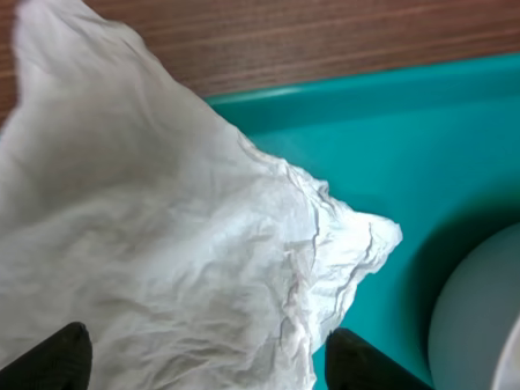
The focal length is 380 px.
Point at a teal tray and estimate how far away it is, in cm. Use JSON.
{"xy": [438, 144], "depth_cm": 15.1}
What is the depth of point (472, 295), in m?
0.13
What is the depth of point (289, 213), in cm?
13.9
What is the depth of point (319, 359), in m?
0.16
